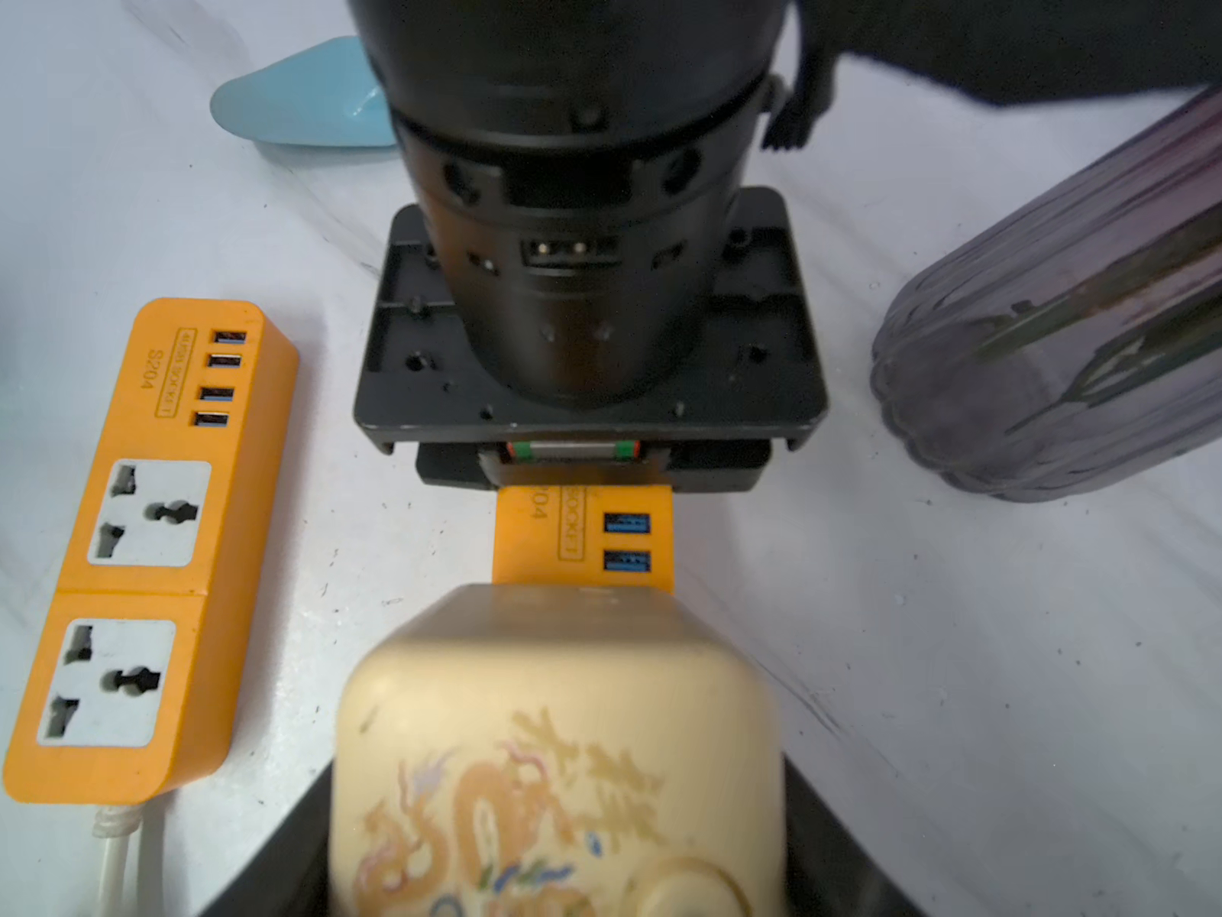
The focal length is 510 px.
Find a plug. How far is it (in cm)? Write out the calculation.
Location: (541, 659)
Edges: (336, 750), (780, 750)
Size in the image = 780 - 336 = 444 px
Physical size ≈ 5.4 cm
Depth = focal length · physical size / size in the image = 510 · 5.4 / 444 = 6.2 cm
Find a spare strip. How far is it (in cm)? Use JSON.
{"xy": [146, 557], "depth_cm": 16.8}
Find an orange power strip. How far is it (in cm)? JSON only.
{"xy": [582, 539], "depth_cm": 13.5}
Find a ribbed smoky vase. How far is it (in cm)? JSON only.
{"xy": [1097, 319], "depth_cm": 15.4}
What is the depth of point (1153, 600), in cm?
21.1
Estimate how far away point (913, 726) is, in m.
0.193
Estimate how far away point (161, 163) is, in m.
0.253
